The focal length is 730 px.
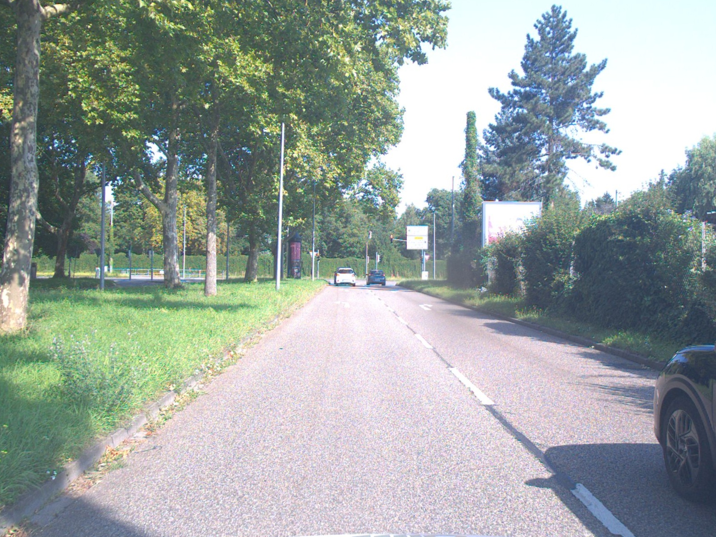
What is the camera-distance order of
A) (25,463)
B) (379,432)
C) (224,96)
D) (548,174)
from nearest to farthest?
(25,463) → (379,432) → (224,96) → (548,174)

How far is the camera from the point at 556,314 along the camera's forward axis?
2108cm

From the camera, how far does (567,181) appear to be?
46.6 metres

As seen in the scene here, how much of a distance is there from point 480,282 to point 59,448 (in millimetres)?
39710

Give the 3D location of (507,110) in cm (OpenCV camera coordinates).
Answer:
(1248, -1253, 6038)

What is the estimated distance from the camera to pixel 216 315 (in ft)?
50.5

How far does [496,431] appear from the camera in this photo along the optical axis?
23.3ft

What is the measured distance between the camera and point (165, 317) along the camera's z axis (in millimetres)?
14990

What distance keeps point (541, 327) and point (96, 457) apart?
50.6 feet

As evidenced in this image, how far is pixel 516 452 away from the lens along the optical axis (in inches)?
247

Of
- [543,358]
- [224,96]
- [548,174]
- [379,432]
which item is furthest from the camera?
[548,174]

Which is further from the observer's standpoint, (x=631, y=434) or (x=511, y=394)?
(x=511, y=394)

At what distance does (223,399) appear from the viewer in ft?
27.9

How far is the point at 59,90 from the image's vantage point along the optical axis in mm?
25576

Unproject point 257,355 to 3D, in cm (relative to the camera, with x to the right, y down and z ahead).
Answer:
(-171, 140, 1243)

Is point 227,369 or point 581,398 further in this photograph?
point 227,369

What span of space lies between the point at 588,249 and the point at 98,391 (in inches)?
562

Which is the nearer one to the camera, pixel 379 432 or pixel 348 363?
pixel 379 432

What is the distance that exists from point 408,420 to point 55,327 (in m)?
7.39

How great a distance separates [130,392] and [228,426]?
104 centimetres

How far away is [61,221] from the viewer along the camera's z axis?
67974mm

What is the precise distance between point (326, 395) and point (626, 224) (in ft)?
32.5

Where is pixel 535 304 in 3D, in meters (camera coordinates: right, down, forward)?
(6.00, 1.15, 24.57)
